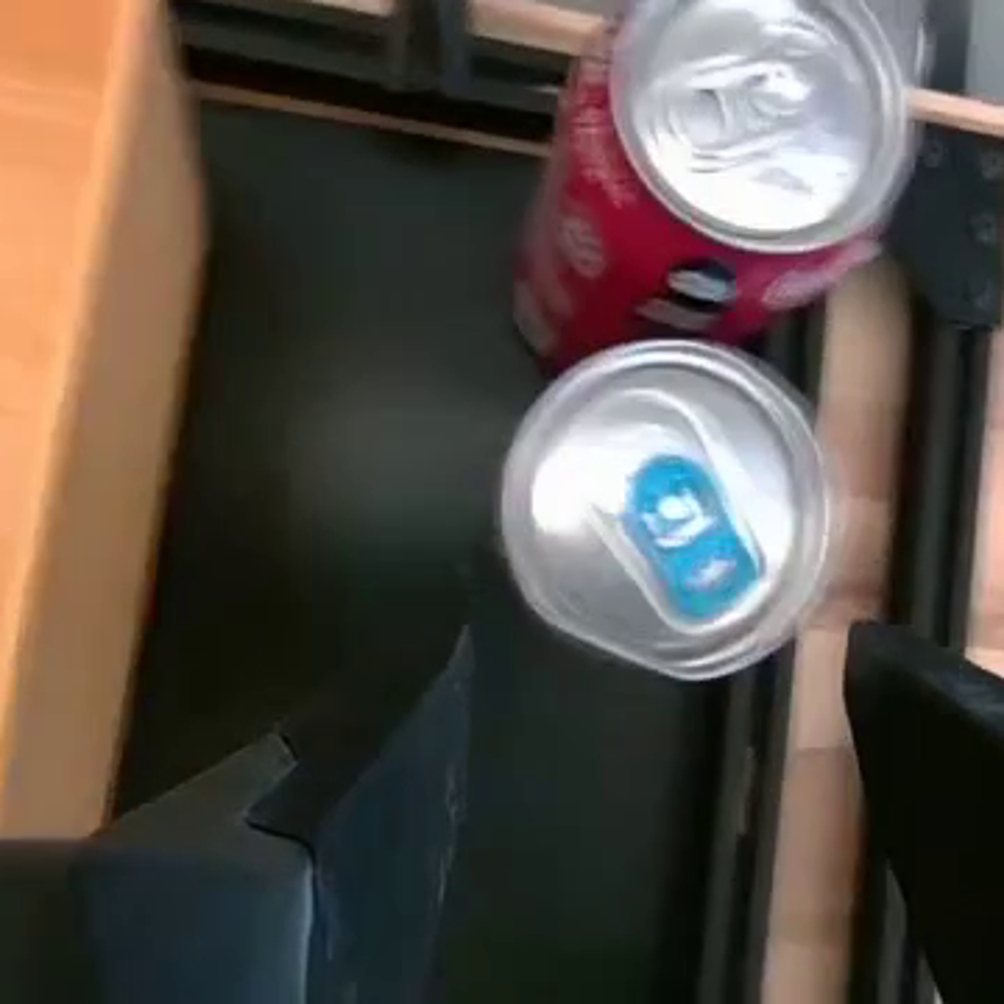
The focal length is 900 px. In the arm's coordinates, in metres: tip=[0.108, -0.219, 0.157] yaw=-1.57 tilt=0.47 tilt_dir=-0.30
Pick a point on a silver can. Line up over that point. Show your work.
Silver can: pixel (665, 517)
Spot straight below the gripper: (611, 646)
Offset right in the image ≈ 0.009 m
Offset up in the image ≈ 0.020 m
Image right, in the arm's axes = (cos(yaw), sin(yaw)) = (cos(-1.57), sin(-1.57)) = (0.001, -1.000)
Image up, in the arm's axes = (-sin(yaw), cos(yaw)) = (1.000, 0.001)
Move = offset right × image right + offset up × image up = 0.009 × (0.001, -1.000) + 0.020 × (1.000, 0.001) = (0.020, -0.009) m
Goal = tip + move = (0.108, -0.219) + (0.020, -0.009) = (0.128, -0.228) m
Length of the move = √(0.020² + (-0.009)²) = 0.022 m
Lined up before moving (within 0.02 m)? 0.022 ≥ 0.02, so no
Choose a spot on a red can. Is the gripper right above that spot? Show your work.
Red can: pixel (729, 165)
Spot straight below the gripper: (611, 646)
Offset right in the image ≈ 0.023 m
Offset up in the image ≈ 0.082 m
Image right, in the arm's axes = (cos(yaw), sin(yaw)) = (cos(-1.57), sin(-1.57)) = (0.001, -1.000)
Image up, in the arm's axes = (-sin(yaw), cos(yaw)) = (1.000, 0.001)
Move = offset right × image right + offset up × image up = 0.023 × (0.001, -1.000) + 0.082 × (1.000, 0.001) = (0.082, -0.023) m
Goal = tip + move = (0.108, -0.219) + (0.082, -0.023) = (0.190, -0.242) m
Length of the move = √(0.082² + (-0.023)²) = 0.085 m
Lined up (within 0.02 m)? 0.085 ≥ 0.02, so no
